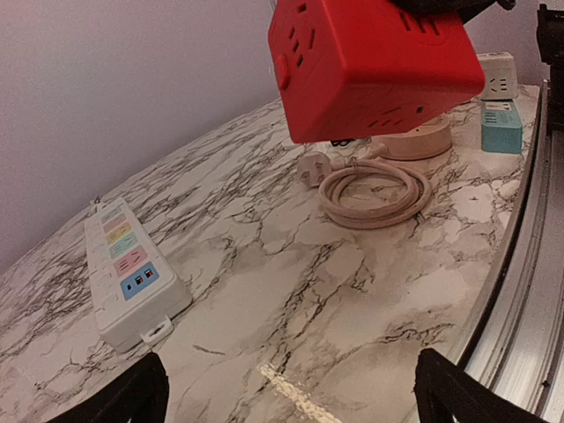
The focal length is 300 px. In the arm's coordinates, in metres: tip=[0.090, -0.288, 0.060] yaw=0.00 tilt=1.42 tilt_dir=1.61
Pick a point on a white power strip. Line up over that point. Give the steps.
White power strip: pixel (137, 293)
Spot straight below the gripper: (322, 419)
Offset right in the image ≈ -0.128 m
Offset up in the image ≈ 0.090 m
Image right, in the arm's axes = (cos(yaw), sin(yaw)) = (cos(0.00), sin(0.00)) = (1.000, 0.000)
Image up, in the arm's axes = (-sin(yaw), cos(yaw)) = (0.000, 1.000)
Move = offset right * image right + offset up * image up = -0.128 * (1.000, 0.000) + 0.090 * (0.000, 1.000) = (-0.128, 0.090) m
New position = tip + move = (0.090, -0.288) + (-0.128, 0.090) = (-0.038, -0.198) m
Distance to move = sqrt((-0.128)^2 + 0.090^2) = 0.156 m
Lined up to begin with (within 0.02 m)? 0.156 >= 0.02, so no
